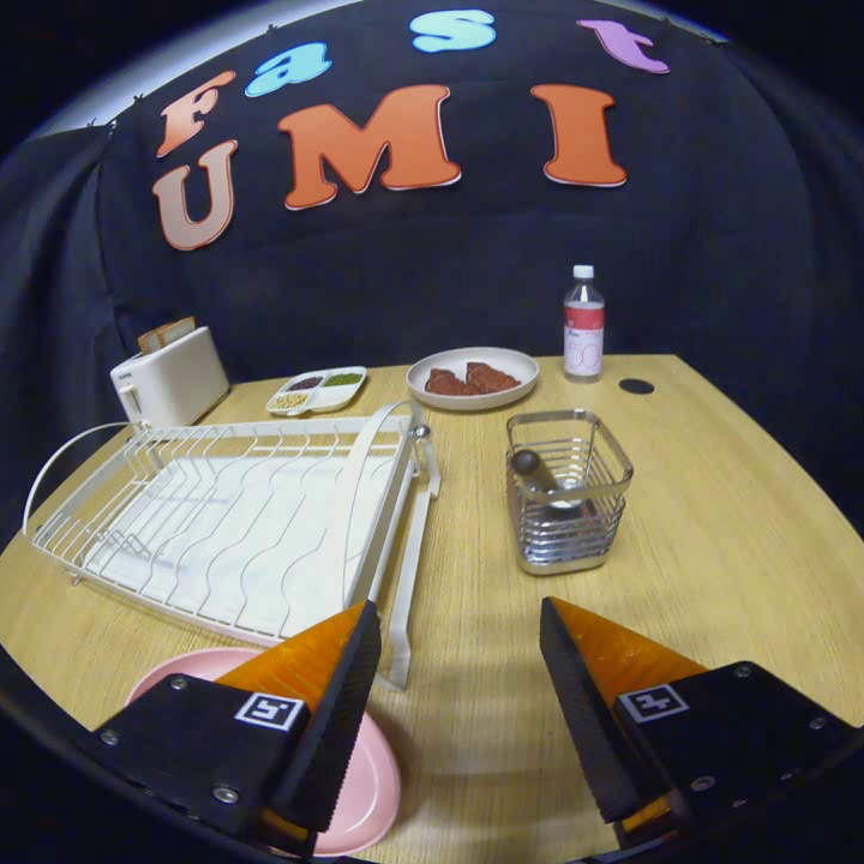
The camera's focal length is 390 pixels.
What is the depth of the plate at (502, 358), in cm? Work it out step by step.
Real size ≈ 19.1 cm
Edge pixels: (407, 379), (537, 379)
Size in pixels = 537 - 407 = 130 px
Depth = focal length * real size / size in pixels = 390 * 19.1 / 130 = 57.3 cm
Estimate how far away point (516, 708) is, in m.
0.174
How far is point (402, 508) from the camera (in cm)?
34.1
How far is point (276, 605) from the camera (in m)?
0.254
